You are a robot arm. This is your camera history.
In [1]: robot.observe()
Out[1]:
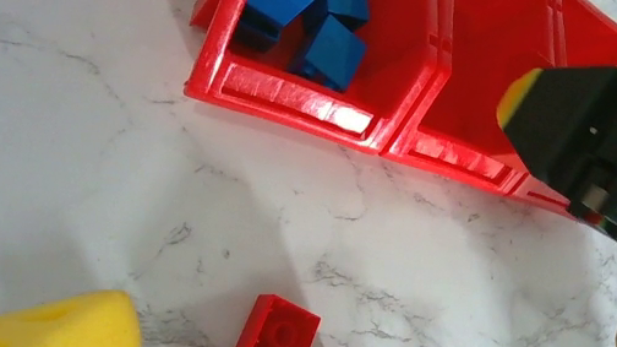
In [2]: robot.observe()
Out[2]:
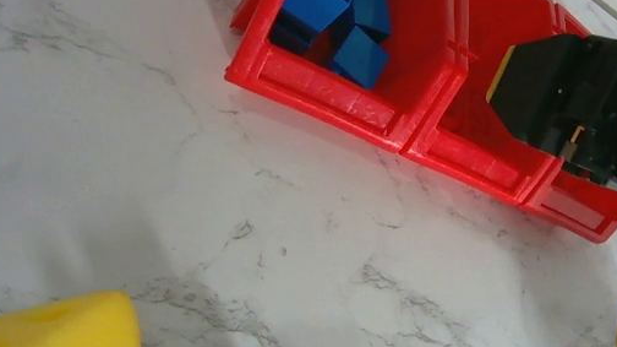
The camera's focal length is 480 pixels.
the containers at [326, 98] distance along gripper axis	8 inches
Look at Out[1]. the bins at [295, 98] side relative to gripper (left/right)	Left
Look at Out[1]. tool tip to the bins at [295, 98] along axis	7 inches
